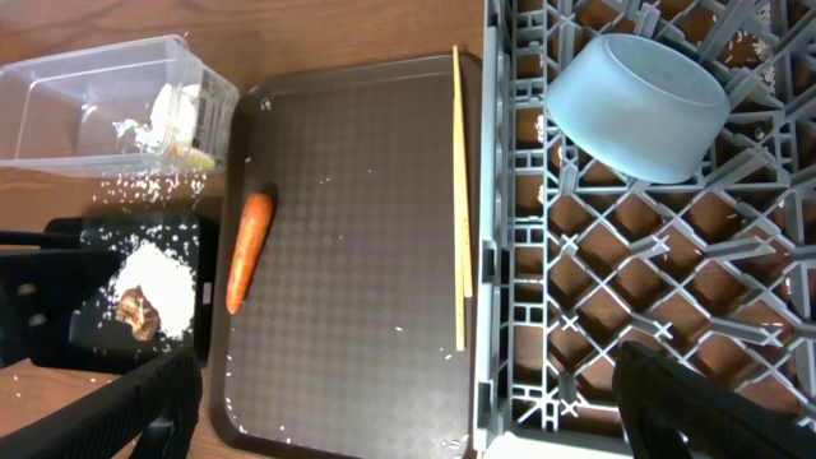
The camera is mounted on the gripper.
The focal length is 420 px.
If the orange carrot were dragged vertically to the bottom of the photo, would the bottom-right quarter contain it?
No

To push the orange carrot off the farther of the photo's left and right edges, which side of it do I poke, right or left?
Left

